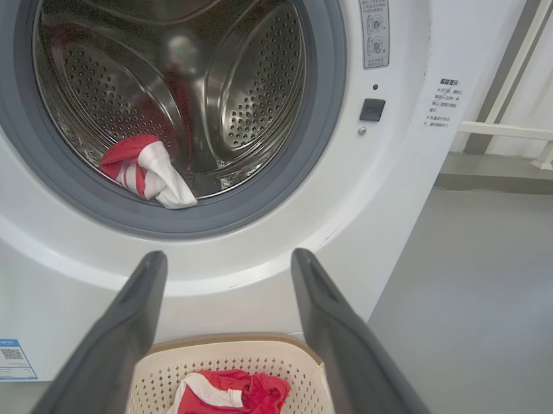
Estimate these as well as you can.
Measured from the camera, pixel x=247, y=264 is 421 millimeters away.
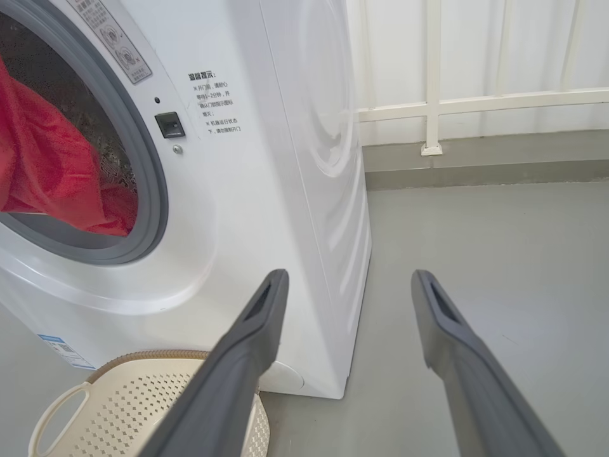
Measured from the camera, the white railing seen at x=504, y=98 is 992 millimeters away.
